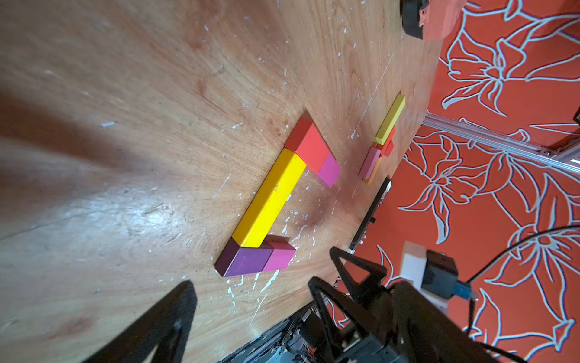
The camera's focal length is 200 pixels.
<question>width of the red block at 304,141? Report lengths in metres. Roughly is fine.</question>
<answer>My estimate is 0.03 m.</answer>
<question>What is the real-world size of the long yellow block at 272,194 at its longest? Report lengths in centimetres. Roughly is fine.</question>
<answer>It measures roughly 9 cm.</answer>
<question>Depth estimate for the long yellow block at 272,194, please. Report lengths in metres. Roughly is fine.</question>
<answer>It's about 0.18 m away.</answer>
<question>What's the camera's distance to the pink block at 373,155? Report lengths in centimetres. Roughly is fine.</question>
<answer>Its depth is about 39 cm.</answer>
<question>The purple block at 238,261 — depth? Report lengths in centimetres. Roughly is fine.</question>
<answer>It's about 18 cm away.</answer>
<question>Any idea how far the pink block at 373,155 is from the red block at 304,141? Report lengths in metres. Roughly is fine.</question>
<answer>It comes to 0.26 m.</answer>
